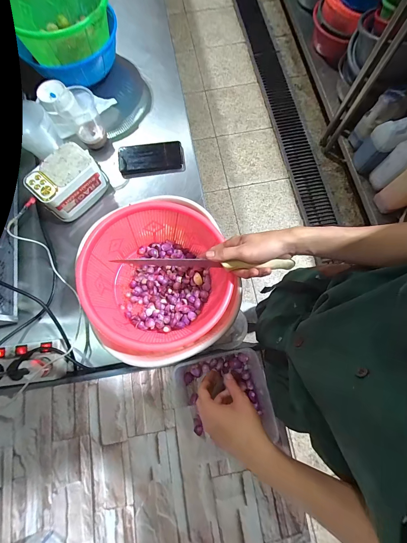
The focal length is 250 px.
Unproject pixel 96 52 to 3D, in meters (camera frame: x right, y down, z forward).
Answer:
(-0.274, -0.560, 0.630)

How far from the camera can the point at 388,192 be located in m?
1.249

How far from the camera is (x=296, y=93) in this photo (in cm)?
175.0

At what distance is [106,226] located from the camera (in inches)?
17.02

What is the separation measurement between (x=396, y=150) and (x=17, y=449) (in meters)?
1.687

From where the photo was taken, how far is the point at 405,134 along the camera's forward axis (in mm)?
1164

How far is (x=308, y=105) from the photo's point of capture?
1.712m

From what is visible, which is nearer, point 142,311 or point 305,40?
point 142,311

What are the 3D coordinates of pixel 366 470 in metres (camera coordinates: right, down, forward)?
(0.129, 0.158, 0.195)

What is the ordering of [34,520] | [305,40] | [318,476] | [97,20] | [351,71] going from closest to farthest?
[318,476] → [34,520] → [97,20] → [351,71] → [305,40]

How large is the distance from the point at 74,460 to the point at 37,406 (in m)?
0.126

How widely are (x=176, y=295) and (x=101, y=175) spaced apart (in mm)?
354

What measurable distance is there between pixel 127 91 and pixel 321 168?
1356mm

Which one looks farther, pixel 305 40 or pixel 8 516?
pixel 305 40

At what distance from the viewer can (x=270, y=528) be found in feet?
1.423

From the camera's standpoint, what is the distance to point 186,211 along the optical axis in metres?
0.459

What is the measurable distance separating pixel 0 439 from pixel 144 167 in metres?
0.662

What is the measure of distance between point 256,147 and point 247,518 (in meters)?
1.762

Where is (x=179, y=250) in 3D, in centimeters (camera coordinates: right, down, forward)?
(-5.3, -4.6, 54.4)

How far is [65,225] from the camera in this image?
611 mm

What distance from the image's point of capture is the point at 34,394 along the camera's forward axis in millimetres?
495

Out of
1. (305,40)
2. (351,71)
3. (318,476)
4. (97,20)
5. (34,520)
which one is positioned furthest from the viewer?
(305,40)

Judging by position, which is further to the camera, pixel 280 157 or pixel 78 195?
pixel 280 157
